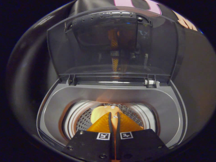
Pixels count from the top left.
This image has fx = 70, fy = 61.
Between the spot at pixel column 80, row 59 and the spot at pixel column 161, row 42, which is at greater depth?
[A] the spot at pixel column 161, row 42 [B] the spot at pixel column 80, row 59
B

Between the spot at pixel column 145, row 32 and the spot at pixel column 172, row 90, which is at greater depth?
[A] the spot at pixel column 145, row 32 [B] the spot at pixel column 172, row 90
B

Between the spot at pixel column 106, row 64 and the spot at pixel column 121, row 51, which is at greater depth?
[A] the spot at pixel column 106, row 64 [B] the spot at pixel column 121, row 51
A

